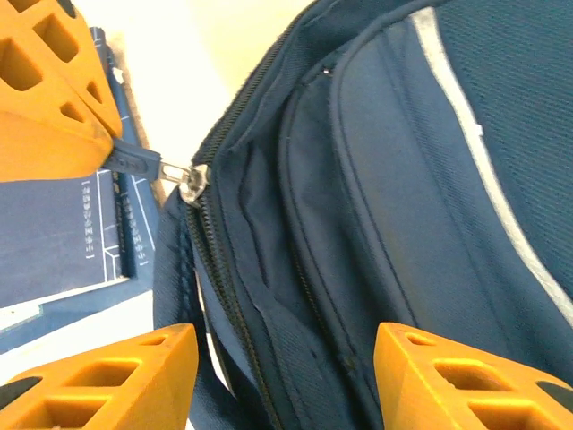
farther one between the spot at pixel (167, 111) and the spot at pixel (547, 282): spot at pixel (167, 111)
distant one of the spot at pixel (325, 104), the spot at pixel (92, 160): spot at pixel (325, 104)
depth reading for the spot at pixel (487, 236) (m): 0.135
